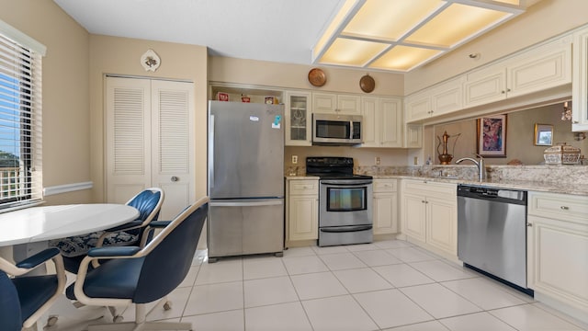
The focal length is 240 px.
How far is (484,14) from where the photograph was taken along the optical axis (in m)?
2.07

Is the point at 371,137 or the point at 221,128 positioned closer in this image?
the point at 221,128

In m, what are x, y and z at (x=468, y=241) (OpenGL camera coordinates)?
(1.73, -0.75, -2.40)

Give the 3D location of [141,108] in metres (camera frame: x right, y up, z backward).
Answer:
(-1.73, 0.65, -2.74)

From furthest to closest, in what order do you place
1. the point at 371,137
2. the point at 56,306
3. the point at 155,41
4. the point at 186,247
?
1. the point at 371,137
2. the point at 155,41
3. the point at 56,306
4. the point at 186,247

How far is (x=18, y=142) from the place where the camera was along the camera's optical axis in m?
1.83

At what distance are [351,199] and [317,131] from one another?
1.04 metres

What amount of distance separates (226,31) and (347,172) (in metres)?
2.45

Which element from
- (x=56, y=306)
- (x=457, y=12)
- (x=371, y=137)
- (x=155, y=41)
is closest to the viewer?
(x=56, y=306)

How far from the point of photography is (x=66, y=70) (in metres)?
2.26

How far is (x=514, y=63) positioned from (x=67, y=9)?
13.7 feet

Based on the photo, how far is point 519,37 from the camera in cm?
222

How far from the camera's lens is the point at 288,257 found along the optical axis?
280 centimetres

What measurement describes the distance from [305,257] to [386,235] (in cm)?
133

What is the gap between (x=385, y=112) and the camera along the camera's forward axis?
3.66m

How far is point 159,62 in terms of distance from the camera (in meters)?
2.76

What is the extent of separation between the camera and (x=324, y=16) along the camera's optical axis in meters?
2.30

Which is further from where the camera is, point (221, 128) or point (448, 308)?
point (221, 128)

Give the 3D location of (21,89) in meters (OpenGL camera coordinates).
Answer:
(-2.11, 0.59, -1.87)

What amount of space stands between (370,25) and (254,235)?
8.13 ft

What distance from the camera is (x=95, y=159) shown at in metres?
2.62

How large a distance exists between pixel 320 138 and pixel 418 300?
84.8 inches

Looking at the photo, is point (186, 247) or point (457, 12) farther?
point (457, 12)
